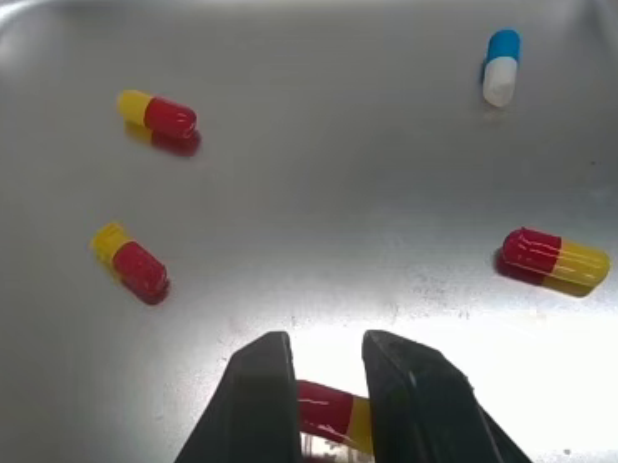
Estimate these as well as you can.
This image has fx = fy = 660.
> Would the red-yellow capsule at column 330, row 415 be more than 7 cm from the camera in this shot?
Yes.
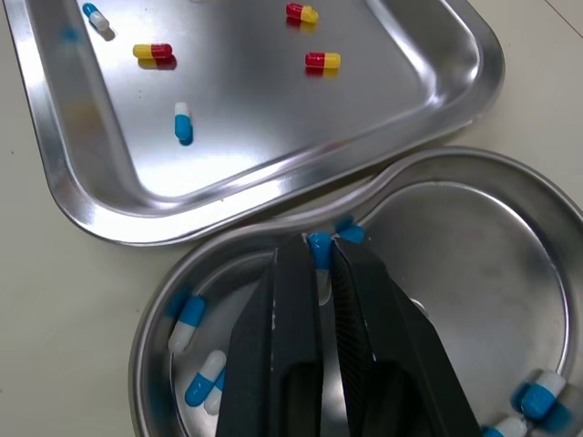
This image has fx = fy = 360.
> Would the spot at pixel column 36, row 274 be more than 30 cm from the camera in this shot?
No.
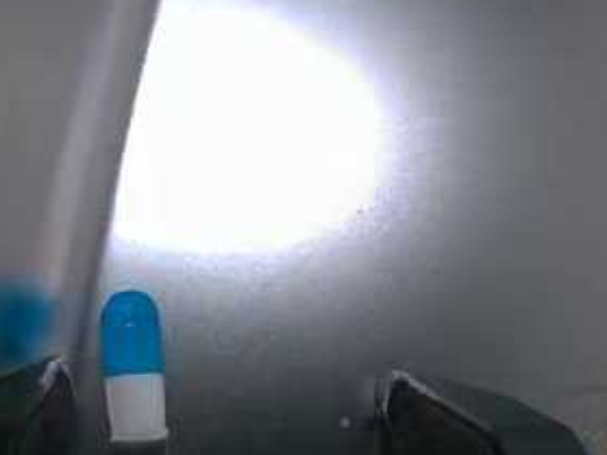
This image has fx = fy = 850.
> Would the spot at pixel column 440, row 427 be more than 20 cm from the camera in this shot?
No.
